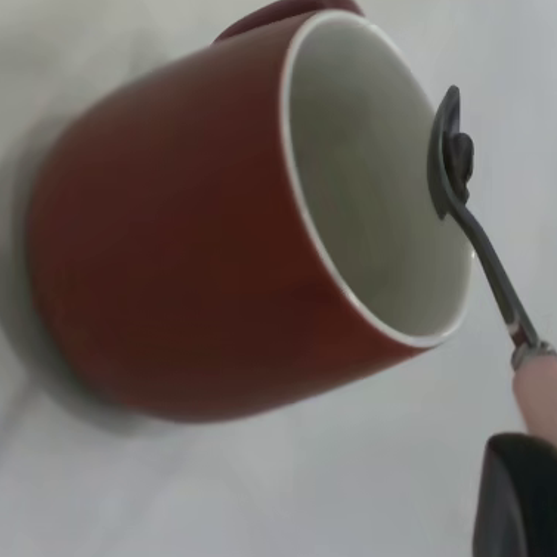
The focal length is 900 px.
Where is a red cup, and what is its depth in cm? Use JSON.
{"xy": [243, 251], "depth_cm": 18.8}
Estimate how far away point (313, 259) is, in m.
0.181
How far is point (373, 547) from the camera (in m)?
0.323
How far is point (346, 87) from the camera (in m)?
0.237
